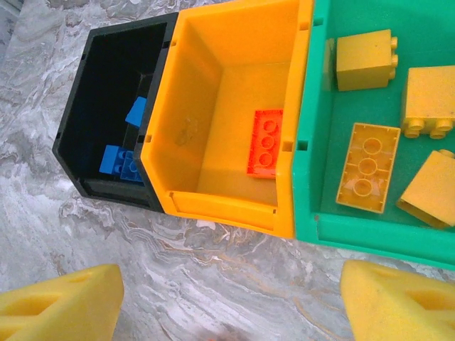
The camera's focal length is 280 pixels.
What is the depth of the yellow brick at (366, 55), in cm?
21.9
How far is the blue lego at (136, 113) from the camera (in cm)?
31.0
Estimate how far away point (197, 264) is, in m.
0.266
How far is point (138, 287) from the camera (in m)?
0.288
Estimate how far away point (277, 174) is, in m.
0.175
